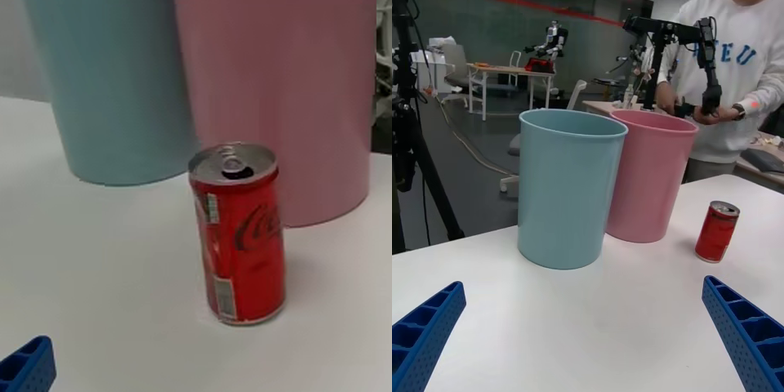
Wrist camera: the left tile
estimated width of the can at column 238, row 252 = 5 cm
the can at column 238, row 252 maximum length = 11 cm
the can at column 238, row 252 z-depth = 32 cm
